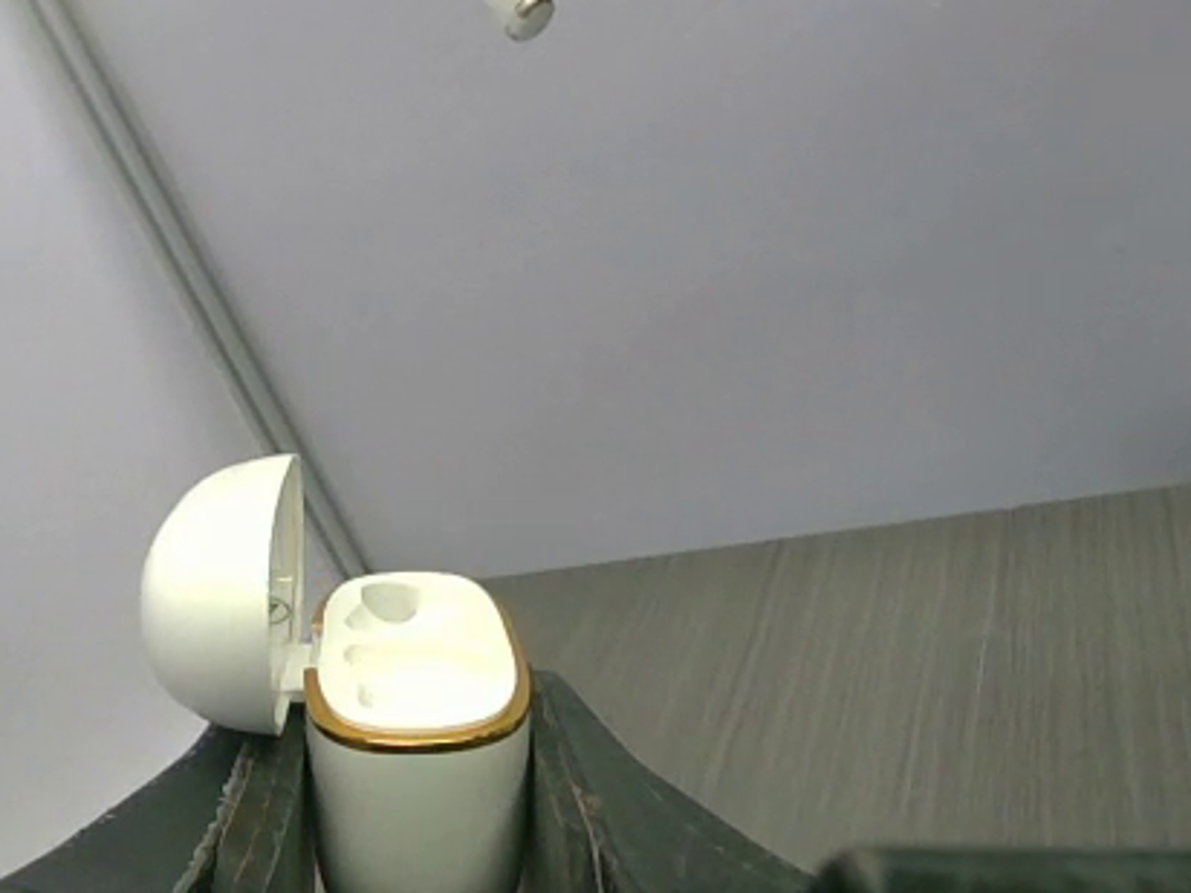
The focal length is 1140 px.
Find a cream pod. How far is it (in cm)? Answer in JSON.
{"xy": [414, 683], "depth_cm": 11.4}
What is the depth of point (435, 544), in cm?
102.4
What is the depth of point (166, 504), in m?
0.93
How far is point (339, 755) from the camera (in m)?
0.11
